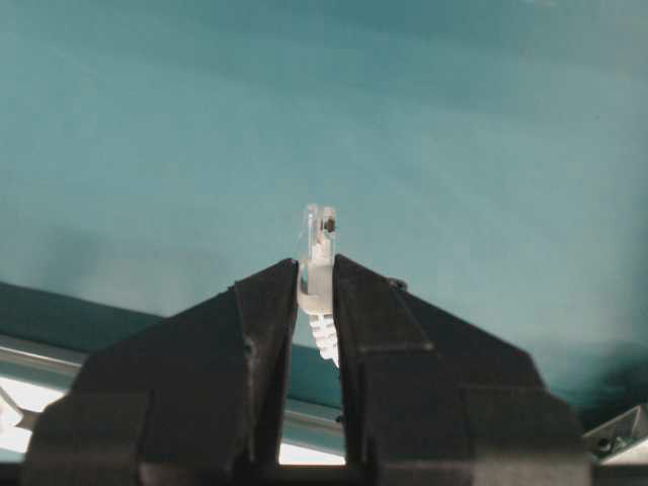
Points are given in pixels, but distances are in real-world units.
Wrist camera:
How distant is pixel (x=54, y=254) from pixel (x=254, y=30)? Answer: Somewhere around 11.3 centimeters.
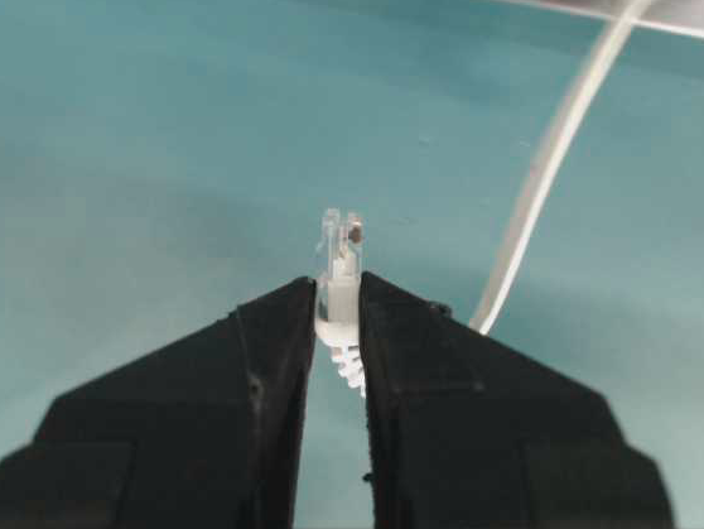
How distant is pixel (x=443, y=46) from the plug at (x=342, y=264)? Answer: Somewhere around 8.9 centimeters.
